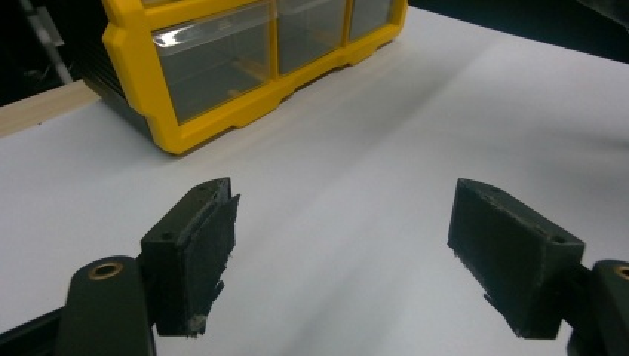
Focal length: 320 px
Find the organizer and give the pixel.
[134, 67]
